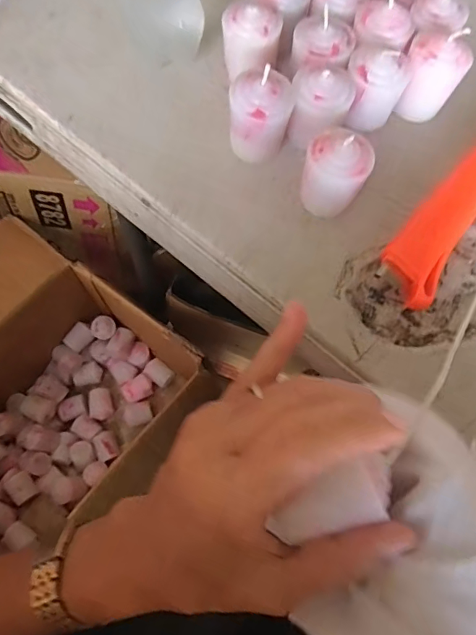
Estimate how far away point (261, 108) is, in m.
0.277
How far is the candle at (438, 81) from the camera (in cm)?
31.1
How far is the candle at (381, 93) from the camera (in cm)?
30.6
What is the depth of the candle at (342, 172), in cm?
28.7
